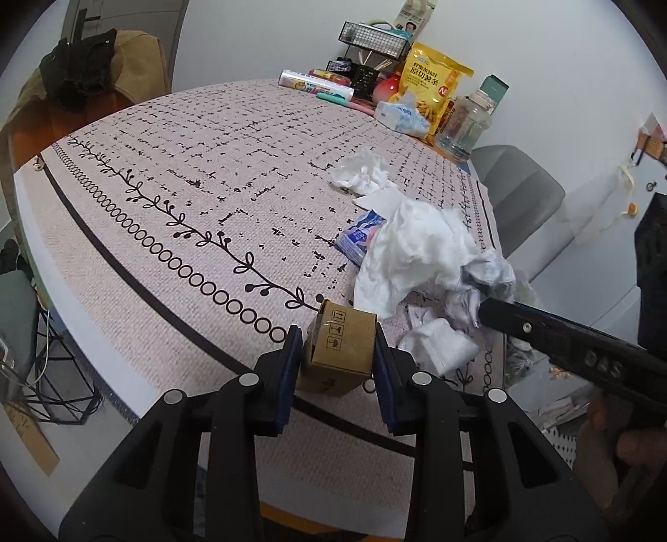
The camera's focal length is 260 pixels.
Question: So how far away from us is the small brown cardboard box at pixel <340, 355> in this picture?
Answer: 9.7 centimeters

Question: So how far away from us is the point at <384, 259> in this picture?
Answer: 15.6 centimeters

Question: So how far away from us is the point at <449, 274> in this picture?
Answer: 14.4 centimeters

